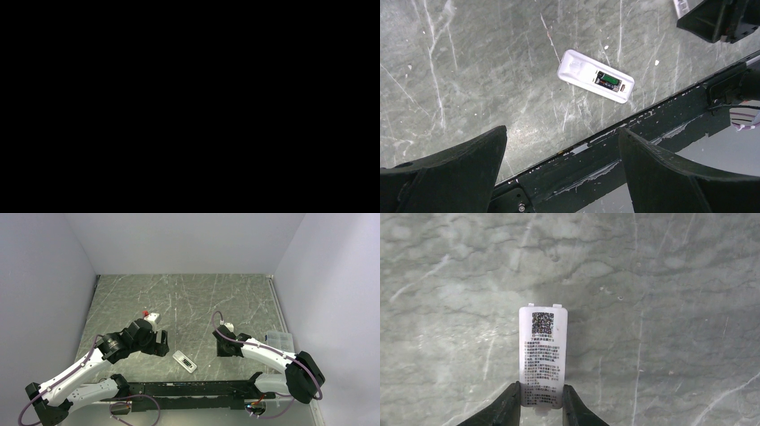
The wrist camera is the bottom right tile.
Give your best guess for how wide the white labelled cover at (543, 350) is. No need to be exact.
1 inch
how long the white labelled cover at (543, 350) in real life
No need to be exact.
2 inches
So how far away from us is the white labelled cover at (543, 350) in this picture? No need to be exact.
5 inches
